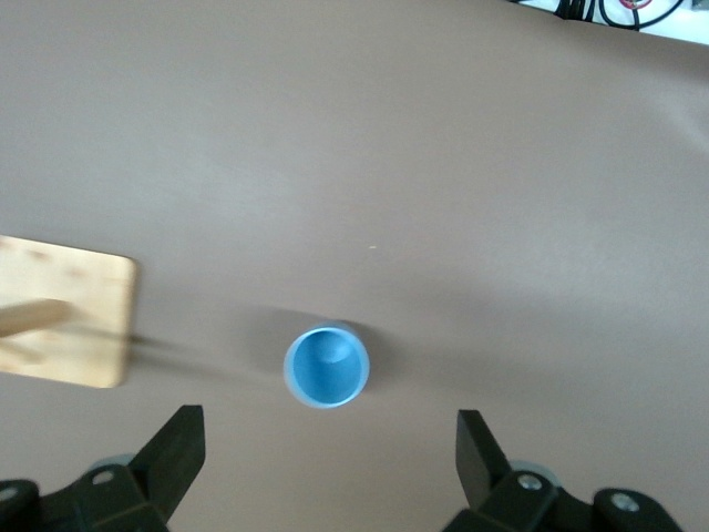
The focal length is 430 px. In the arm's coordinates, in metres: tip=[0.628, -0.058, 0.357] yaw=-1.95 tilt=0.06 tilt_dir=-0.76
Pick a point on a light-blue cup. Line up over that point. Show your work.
Light-blue cup: at (326, 366)
Where the gripper would land: (343, 313)
Offset right in the image ≈ -0.021 m
Offset up in the image ≈ -0.060 m
Image right, in the arm's axes = (cos(yaw), sin(yaw)) = (cos(-1.95), sin(-1.95)) = (-0.370, -0.929)
Image up, in the arm's axes = (-sin(yaw), cos(yaw)) = (0.929, -0.370)
Move = offset right × image right + offset up × image up = -0.021 × (-0.370, -0.929) + (-0.060) × (0.929, -0.370) = (-0.048, 0.042) m
New position = tip + move = (0.628, -0.058) + (-0.048, 0.042) = (0.580, -0.016) m
Distance to move = √((-0.048)² + 0.042²) = 0.064 m
Lined up already (within 0.02 m)? 0.064 ≥ 0.02, so no
